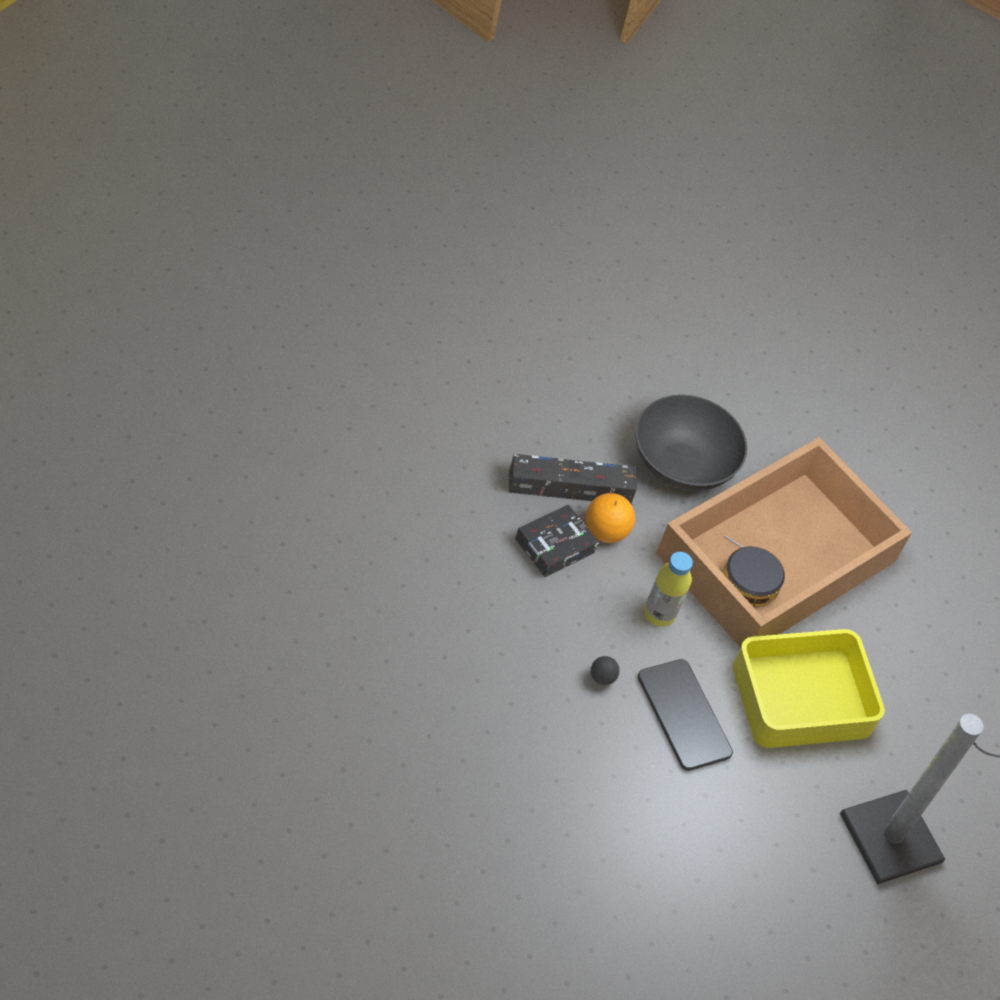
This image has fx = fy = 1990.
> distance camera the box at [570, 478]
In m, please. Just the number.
2.85
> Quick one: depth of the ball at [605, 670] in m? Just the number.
2.67
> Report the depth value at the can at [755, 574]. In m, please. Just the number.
2.81
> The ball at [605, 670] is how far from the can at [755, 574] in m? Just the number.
0.28
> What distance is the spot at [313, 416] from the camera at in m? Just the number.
2.89
